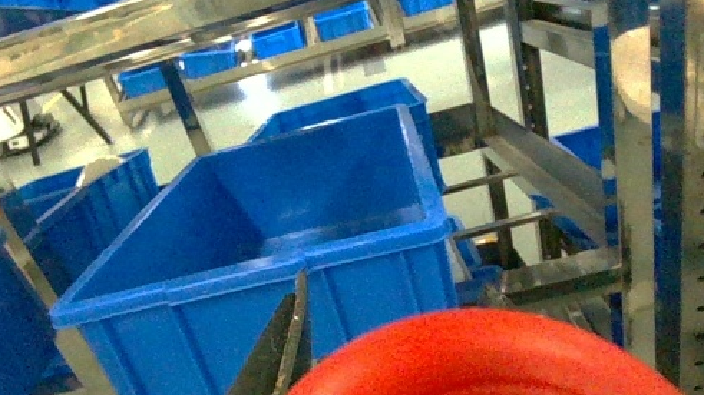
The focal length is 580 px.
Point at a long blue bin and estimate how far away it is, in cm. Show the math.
Pixel: (174, 306)
Opposite edges: (94, 351), (432, 177)
Size in the image = √((432 - 94)² + (351 - 177)²) = 380 px
True size ≈ 34.1 cm
Depth = focal length × true size / size in the image = 580 × 34.1 / 380 = 52.0 cm
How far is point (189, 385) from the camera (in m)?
0.518
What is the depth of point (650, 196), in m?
0.607
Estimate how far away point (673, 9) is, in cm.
55.2
